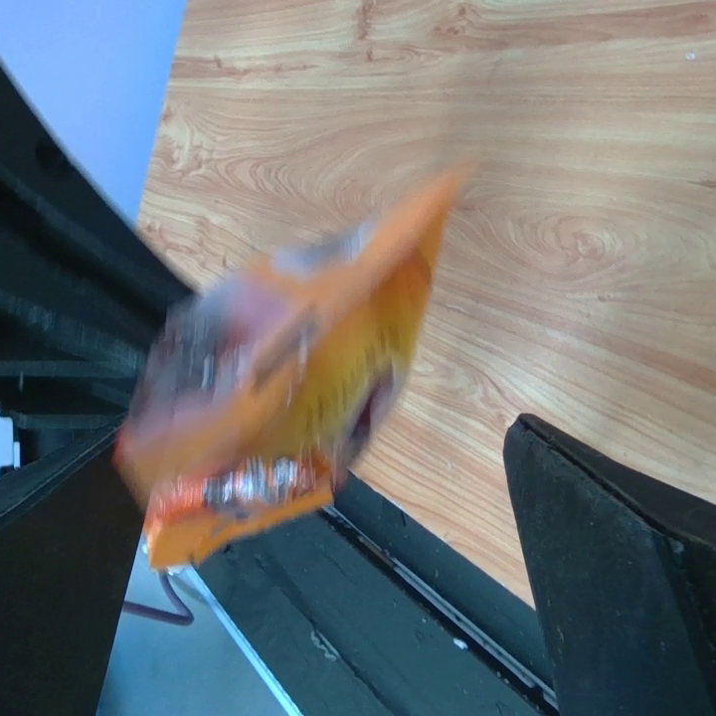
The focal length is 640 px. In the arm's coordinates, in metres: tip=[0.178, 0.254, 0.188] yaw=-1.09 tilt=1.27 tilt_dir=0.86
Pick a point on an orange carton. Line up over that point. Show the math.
Orange carton: at (281, 351)
Going straight down, the gripper lands at: (664, 454)
Offset right in the picture ≈ 0.024 m (measured parallel to the ground, though from here the point appears left of the landing spot)
Offset up in the picture ≈ 0.010 m
Picture right, in the arm's axes = (cos(yaw), sin(yaw)) = (cos(-1.09), sin(-1.09)) = (0.462, -0.887)
Picture up, in the arm's axes = (-sin(yaw), cos(yaw)) = (0.887, 0.462)
Move = offset right × picture right + offset up × picture up = 0.024 × (0.462, -0.887) + 0.010 × (0.887, 0.462) = (0.020, -0.017) m
New position = tip + move = (0.178, 0.254) + (0.020, -0.017) = (0.198, 0.237) m
Distance to move = √(0.020² + (-0.017)²) = 0.026 m
Lined up before moving (within 0.02 m)? 0.026 ≥ 0.02, so no
